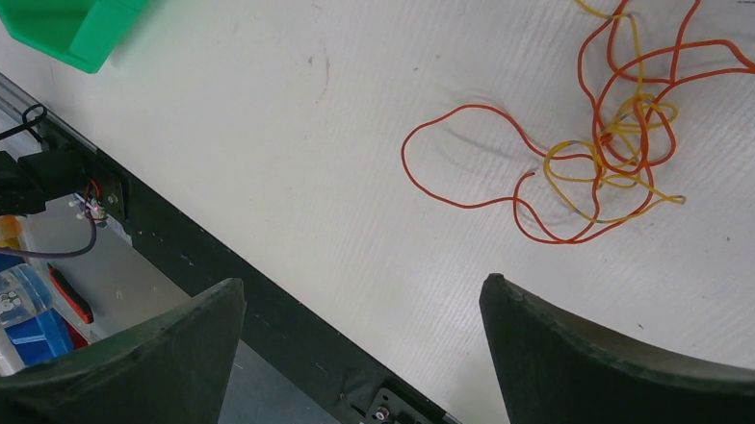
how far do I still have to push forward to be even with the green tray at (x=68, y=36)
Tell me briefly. Approximately 32 cm.
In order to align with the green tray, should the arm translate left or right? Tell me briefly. Left, no doubt.
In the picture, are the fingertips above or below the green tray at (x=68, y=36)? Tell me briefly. In the picture, the fingertips are below the green tray at (x=68, y=36).
